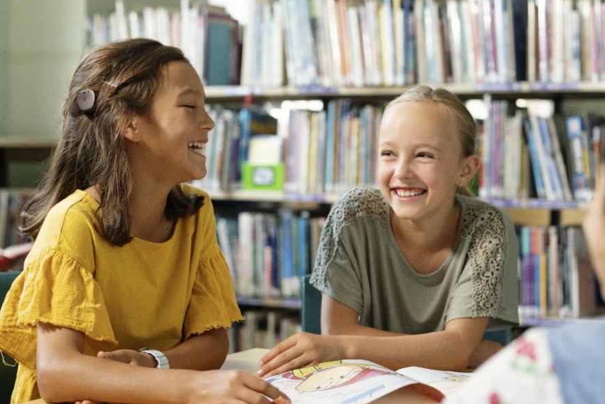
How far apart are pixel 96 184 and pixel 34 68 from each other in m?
2.82

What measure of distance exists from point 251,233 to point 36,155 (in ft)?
3.55

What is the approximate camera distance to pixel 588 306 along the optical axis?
3227 mm

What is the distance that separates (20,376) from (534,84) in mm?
2194

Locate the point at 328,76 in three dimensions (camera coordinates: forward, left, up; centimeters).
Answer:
(363, -10, 48)

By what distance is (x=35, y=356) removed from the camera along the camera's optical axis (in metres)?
1.49

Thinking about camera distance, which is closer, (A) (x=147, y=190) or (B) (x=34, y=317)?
(B) (x=34, y=317)

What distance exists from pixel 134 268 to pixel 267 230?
2.18m

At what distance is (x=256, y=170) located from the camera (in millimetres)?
3772

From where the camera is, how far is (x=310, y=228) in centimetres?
368

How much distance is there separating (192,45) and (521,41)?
1.35 meters

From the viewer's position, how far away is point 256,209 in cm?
399

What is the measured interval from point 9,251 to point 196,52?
45.5 inches

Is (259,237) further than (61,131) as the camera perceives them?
Yes

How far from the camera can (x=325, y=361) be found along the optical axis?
1.45 m

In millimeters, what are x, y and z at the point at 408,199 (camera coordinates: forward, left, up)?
(1747, -197, 5)

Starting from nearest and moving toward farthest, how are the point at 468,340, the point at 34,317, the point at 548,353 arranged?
the point at 548,353, the point at 34,317, the point at 468,340

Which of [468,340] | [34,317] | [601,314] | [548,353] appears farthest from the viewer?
[601,314]

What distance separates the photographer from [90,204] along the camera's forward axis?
60.7 inches

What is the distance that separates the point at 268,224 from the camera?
12.3 feet

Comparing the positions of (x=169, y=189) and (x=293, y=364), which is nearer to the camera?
(x=293, y=364)

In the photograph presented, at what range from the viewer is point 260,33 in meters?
3.80

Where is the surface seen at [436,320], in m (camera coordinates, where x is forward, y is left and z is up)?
(1.79, -0.25, -0.22)
